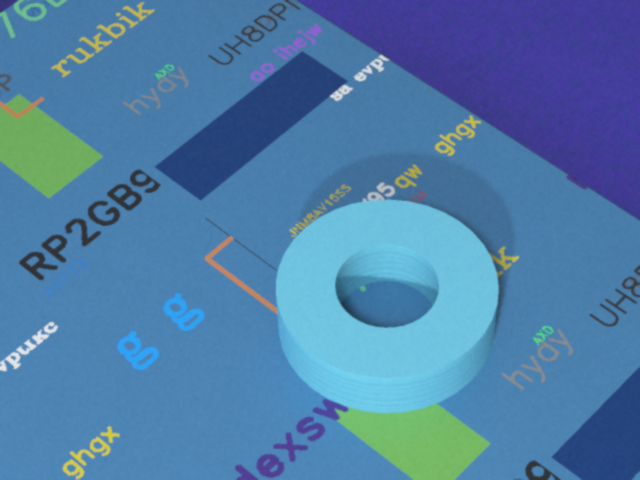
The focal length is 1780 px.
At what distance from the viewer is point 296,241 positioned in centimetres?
55.9

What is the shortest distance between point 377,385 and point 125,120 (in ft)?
0.488

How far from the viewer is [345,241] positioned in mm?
559

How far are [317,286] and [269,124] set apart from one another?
0.088m

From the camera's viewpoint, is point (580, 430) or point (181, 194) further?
point (181, 194)

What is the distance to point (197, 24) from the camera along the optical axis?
64.7cm

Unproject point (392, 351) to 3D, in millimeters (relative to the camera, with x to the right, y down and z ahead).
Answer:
(22, 33, 533)

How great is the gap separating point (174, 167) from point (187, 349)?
0.076 m

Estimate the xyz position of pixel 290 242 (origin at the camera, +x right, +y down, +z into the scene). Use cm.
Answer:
(-1.0, 0.1, 58.3)

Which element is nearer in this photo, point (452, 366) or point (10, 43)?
point (452, 366)

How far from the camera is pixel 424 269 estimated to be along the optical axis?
559mm

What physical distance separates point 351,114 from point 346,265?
8.0 centimetres

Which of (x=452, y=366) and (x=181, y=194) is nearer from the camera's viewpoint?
(x=452, y=366)

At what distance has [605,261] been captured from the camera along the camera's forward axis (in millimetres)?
576

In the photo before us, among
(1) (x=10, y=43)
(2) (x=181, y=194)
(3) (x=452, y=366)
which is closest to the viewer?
(3) (x=452, y=366)

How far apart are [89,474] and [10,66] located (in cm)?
17.4

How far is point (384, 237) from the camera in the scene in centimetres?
56.0

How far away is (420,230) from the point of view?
0.561 meters

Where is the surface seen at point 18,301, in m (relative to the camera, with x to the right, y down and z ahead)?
(-0.097, 0.020, 0.571)

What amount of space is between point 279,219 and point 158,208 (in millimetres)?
41

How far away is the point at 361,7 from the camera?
185.7 centimetres

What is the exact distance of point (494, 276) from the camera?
0.549 m

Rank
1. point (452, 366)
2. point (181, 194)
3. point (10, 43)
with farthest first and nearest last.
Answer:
1. point (10, 43)
2. point (181, 194)
3. point (452, 366)
